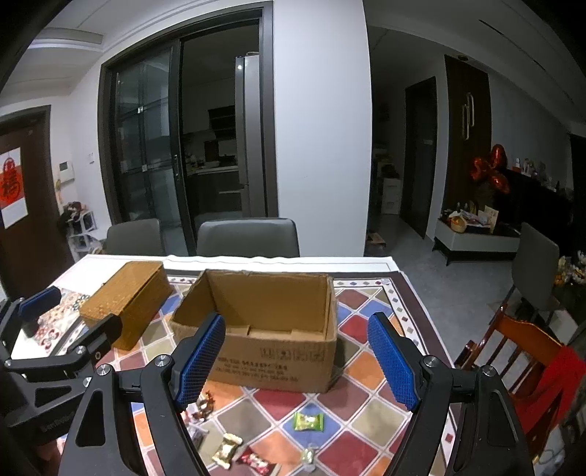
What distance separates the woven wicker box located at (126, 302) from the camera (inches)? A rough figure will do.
15
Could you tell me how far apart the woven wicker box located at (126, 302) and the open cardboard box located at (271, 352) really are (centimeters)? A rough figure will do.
36
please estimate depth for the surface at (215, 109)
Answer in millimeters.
2871
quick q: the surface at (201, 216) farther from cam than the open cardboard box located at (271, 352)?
yes
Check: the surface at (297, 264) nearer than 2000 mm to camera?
yes
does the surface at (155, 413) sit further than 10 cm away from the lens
no
